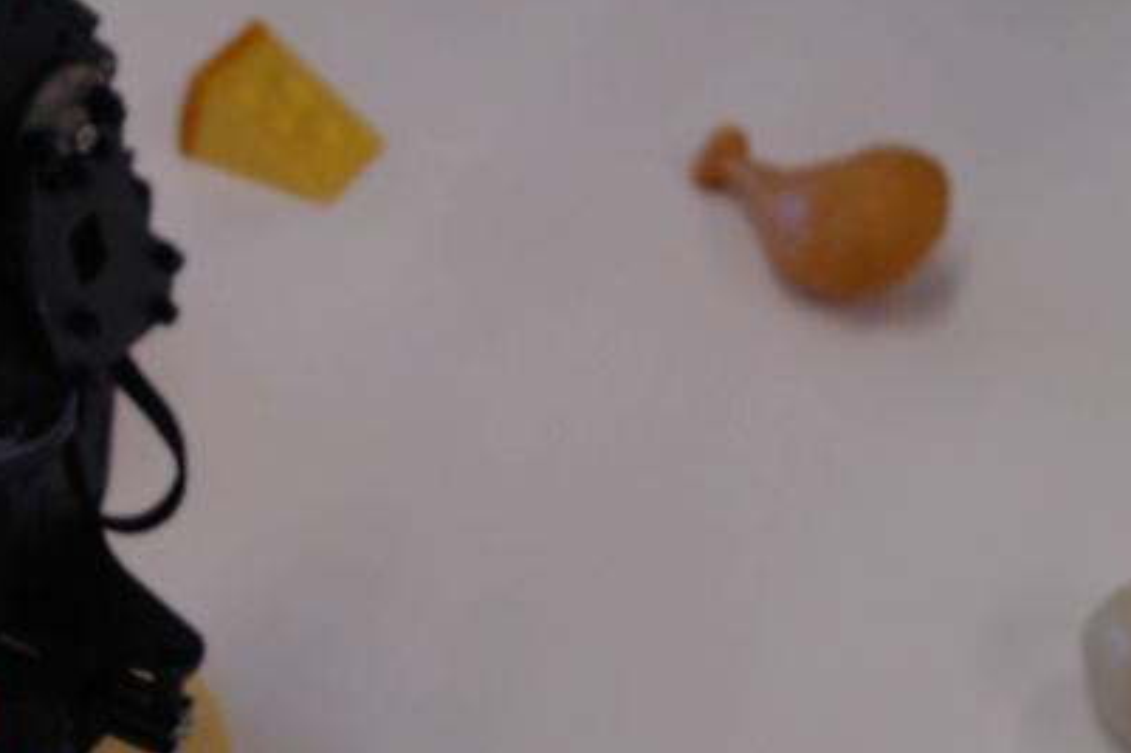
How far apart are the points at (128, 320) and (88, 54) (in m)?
0.057
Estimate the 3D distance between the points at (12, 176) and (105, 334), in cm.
4.8
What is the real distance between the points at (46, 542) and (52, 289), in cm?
7.8
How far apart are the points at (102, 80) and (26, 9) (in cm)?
2.7
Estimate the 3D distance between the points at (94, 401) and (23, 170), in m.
0.085
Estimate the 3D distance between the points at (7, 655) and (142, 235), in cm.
10.0
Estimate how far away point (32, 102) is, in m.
0.252
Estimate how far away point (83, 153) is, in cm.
26.7
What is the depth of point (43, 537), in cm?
33.8
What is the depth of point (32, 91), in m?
0.251
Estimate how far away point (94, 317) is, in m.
0.294
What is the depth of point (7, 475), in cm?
30.3
